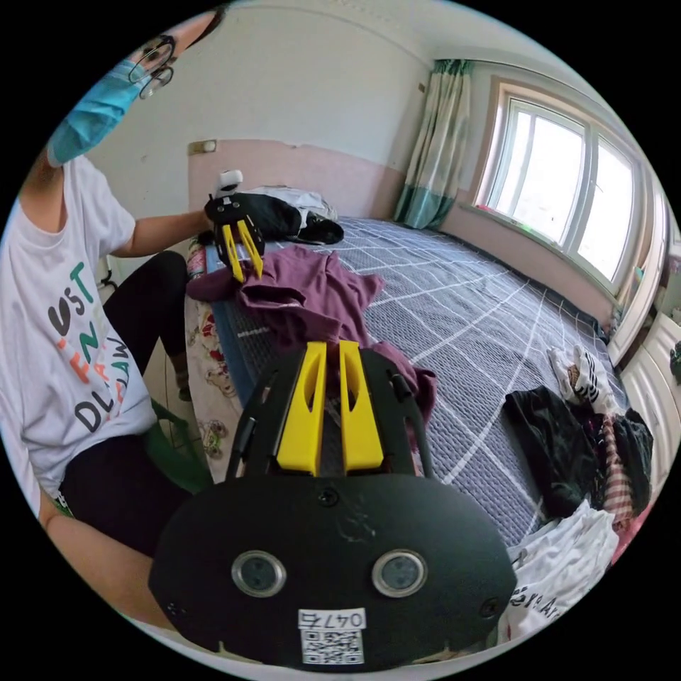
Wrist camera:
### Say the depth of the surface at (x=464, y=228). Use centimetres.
Depth: 148.4 centimetres.

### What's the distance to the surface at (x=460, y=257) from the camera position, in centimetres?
Depth: 113.0 centimetres.

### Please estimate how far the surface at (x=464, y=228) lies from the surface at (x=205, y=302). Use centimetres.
It comes to 210.3 centimetres.

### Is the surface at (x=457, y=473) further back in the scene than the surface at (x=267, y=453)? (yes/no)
Yes.

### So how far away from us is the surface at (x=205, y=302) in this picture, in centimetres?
The camera is 40.8 centimetres from the surface at (x=205, y=302).

